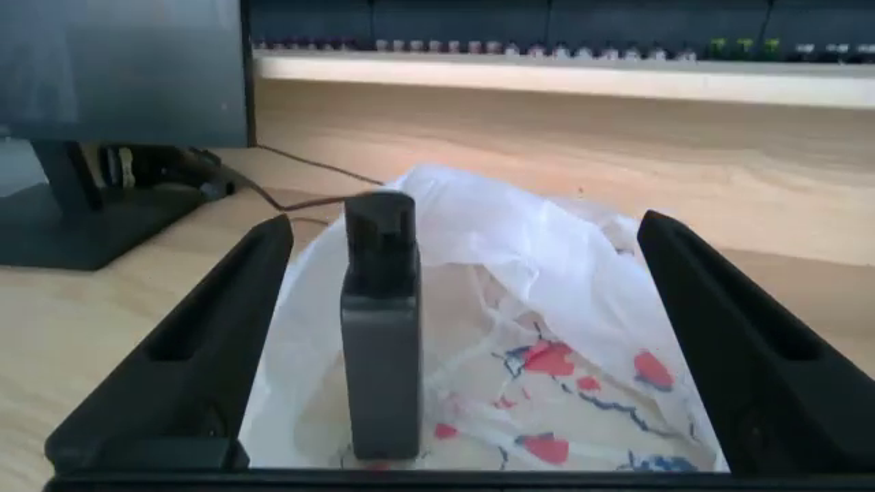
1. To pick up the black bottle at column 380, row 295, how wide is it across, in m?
0.033 m
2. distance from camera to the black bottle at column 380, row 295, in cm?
19.9 cm
